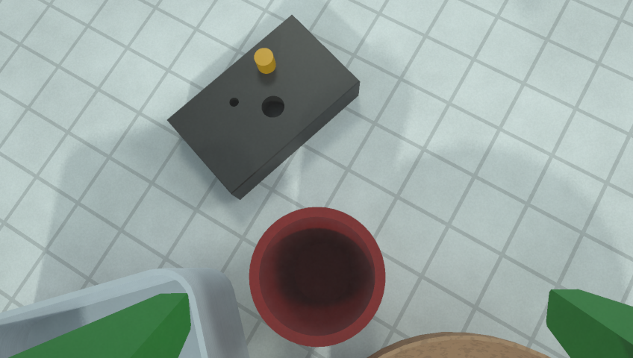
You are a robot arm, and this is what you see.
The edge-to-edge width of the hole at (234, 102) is 0.4 cm.
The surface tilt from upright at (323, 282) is 90 degrees.
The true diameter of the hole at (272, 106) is 1.1 cm.
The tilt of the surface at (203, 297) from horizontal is 90 degrees.
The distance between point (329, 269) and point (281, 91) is 8.4 cm.
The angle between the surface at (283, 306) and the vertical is 7 degrees.
